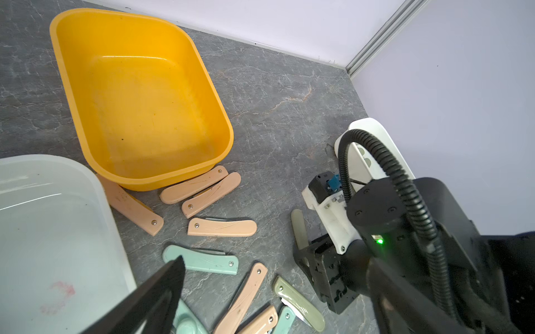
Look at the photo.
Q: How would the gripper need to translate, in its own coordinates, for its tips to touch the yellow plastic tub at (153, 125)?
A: The yellow plastic tub at (153, 125) is 18 centimetres to the left, 1 centimetre up and 22 centimetres forward.
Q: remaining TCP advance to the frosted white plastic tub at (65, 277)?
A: 6 centimetres along the approach axis.
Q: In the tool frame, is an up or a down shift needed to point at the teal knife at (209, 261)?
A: In the tool frame, pointing straight at the teal knife at (209, 261) requires the gripper to move down.
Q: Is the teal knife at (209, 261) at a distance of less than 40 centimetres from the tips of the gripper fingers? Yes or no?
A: yes
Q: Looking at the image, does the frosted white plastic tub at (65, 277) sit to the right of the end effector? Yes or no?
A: no
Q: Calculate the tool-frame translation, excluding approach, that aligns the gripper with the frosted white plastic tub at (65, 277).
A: To center the frosted white plastic tub at (65, 277) on the tool axis, the gripper moves 21 centimetres to the left and 10 centimetres down.
